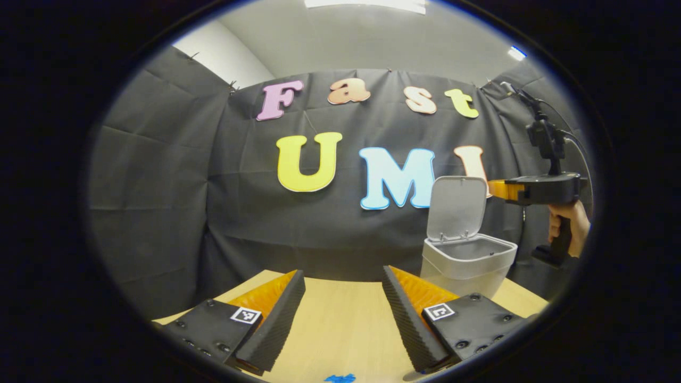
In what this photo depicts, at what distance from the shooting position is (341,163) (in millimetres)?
814

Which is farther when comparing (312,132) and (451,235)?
(312,132)

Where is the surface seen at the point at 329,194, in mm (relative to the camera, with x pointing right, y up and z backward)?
(-51, 13, -803)

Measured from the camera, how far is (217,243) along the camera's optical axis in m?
0.833

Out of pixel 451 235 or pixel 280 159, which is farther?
pixel 280 159

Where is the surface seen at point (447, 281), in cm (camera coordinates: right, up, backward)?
(23.5, -21.0, -27.5)

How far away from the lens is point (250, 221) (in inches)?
32.66

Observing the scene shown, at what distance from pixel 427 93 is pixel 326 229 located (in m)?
1.121

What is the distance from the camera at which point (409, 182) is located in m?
0.742

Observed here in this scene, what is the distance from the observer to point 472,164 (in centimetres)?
67.4

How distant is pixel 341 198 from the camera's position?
790 millimetres

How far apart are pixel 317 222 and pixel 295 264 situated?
290 mm

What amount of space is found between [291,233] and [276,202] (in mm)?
194

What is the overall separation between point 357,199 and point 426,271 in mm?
480

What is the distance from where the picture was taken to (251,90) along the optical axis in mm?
895

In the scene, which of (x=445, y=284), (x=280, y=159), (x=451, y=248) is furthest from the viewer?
(x=280, y=159)

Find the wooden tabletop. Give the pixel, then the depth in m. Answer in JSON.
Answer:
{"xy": [341, 324], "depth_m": 0.414}

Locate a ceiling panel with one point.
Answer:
(365,3)

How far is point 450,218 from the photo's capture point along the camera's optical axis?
44.7 cm
